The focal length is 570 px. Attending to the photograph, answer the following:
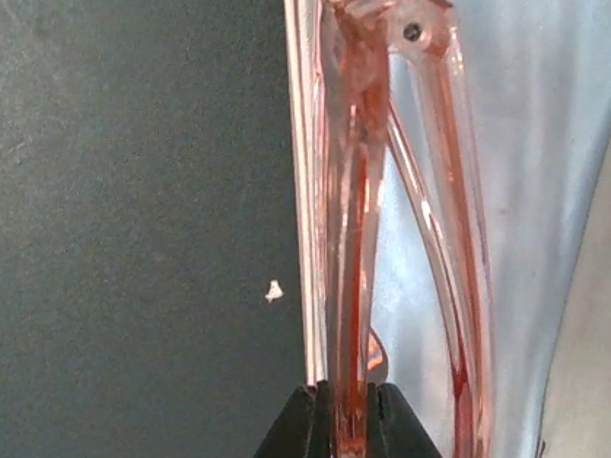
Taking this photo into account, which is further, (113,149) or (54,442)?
(54,442)

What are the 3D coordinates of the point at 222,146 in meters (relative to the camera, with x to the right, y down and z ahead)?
(-0.019, -0.019, 0.134)

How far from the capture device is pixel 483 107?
0.126 metres

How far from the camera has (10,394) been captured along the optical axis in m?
0.171

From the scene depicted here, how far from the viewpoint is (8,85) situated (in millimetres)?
126

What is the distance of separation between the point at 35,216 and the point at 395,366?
0.320ft

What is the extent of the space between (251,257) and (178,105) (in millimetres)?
43

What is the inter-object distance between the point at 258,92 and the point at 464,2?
1.89 inches

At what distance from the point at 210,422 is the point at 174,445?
1.6cm

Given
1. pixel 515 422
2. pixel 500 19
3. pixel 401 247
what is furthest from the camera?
pixel 515 422

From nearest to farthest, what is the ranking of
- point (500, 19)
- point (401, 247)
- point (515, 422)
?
point (500, 19) < point (401, 247) < point (515, 422)

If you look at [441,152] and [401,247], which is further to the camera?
[401,247]

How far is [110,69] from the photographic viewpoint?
125mm

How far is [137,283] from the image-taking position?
15.3 cm

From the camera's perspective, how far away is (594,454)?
0.483ft

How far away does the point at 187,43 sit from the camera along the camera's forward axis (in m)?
0.122

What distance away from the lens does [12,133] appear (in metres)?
0.131

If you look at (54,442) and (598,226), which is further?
(54,442)

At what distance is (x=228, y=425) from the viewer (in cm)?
18.0

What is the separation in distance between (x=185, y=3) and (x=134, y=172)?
41 mm

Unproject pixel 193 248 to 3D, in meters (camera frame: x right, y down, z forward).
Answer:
(-0.029, 0.005, 0.148)

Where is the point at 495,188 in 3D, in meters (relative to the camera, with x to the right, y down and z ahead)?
(0.045, -0.010, 0.134)
